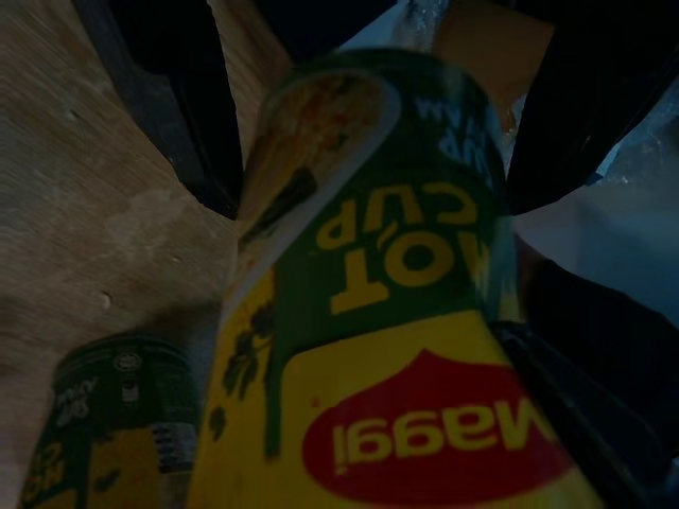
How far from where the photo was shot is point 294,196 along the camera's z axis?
77 mm

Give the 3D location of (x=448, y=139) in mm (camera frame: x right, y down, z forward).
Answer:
(20, -22, 77)

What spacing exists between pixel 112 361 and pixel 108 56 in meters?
0.168

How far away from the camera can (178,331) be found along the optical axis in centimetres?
22.5

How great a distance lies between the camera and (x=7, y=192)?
0.468 ft

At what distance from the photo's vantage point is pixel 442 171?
2.79 inches

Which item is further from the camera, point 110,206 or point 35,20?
point 110,206

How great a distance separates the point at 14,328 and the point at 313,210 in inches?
6.99

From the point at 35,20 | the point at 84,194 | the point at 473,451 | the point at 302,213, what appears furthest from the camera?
the point at 84,194

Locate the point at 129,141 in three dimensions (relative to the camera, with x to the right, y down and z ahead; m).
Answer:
(-0.074, -0.043, 0.147)

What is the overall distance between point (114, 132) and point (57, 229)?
4.7cm

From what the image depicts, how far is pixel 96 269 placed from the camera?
179 millimetres

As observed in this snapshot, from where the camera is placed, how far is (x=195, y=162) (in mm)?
79

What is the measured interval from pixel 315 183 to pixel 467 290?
32 mm

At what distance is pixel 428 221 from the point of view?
0.212ft

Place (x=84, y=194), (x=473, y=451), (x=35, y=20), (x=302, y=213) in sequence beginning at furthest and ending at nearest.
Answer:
1. (x=84, y=194)
2. (x=35, y=20)
3. (x=302, y=213)
4. (x=473, y=451)

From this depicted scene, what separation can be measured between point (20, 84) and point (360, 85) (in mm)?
110

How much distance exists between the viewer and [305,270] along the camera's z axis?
0.067 metres

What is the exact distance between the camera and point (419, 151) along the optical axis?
0.238ft

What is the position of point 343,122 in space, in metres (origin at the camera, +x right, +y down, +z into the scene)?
(0.001, -0.026, 0.079)

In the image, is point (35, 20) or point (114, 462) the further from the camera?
point (114, 462)

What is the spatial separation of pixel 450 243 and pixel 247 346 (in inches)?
1.40

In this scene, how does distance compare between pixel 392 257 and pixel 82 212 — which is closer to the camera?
pixel 392 257
